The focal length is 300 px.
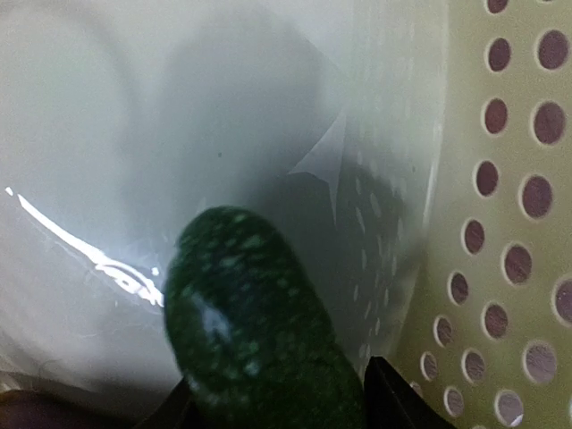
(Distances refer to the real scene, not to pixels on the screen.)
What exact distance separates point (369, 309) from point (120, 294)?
0.083 meters

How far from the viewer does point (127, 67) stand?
6.5 centimetres

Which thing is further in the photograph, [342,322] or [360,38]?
[342,322]

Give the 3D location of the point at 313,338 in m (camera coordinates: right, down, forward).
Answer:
(0.005, 0.028, 0.063)

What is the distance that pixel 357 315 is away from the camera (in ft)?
0.318

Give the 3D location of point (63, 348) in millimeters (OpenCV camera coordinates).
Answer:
(-90, 54, 89)

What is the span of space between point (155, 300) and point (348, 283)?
0.200ft

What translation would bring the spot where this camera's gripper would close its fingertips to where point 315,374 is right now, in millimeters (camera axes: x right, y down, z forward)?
(4, -19, -32)

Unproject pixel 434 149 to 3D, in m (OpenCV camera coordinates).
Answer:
(0.042, -0.018, 0.080)

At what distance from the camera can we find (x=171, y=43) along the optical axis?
0.065m

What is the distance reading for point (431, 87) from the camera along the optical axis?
2.93 inches

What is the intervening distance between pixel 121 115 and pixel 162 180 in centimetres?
2.1

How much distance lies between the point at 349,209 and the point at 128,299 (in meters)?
0.075

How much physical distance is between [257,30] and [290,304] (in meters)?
0.066

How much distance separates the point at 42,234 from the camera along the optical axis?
0.075 m

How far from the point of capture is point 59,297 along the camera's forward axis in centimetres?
8.2

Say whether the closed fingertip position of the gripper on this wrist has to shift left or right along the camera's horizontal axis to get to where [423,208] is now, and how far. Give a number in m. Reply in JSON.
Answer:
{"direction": "right", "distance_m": 0.039}

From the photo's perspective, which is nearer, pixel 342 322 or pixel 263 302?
pixel 263 302

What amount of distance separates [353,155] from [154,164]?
54 millimetres

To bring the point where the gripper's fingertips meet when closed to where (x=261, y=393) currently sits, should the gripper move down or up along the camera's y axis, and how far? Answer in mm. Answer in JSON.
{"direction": "up", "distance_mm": 17}

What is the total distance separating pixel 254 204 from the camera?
0.081 m

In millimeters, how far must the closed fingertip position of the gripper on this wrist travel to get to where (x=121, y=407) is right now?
81

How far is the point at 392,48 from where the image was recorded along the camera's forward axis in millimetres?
71

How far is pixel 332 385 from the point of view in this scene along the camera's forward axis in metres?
0.061

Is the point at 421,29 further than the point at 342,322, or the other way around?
the point at 342,322
